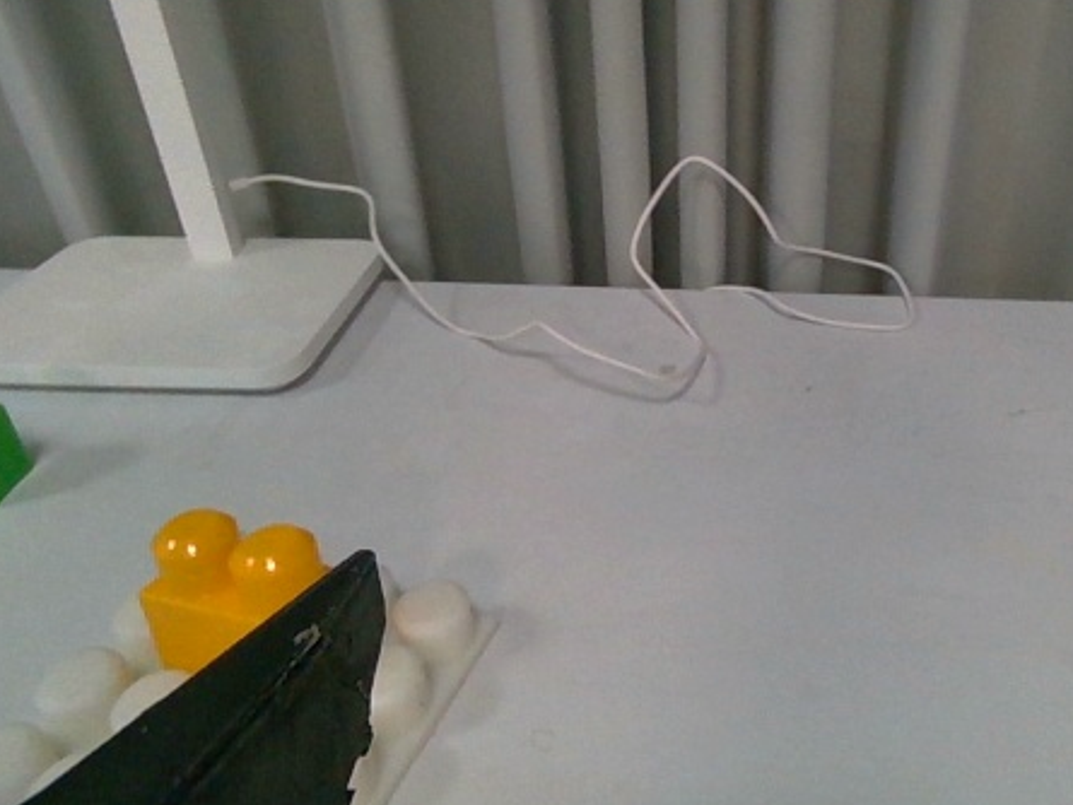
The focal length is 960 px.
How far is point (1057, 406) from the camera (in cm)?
48.3
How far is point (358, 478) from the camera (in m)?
0.443
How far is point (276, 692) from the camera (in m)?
0.077
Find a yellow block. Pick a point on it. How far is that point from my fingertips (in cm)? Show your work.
Where the fingertips would meet: at (756, 576), depth: about 10.0 cm
Yellow block: at (223, 584), depth: about 30.0 cm
Forward = object depth - fingertip depth = 30.0 - 10.0 = 20.0 cm
Right of the fingertips: about -15.2 cm
Down from the fingertips: about 4.8 cm
Total distance = sqrt(forward^2 + right^2 + down^2) = sqrt(20.0^2 + (-15.2)^2 + 4.8^2) = 25.6 cm
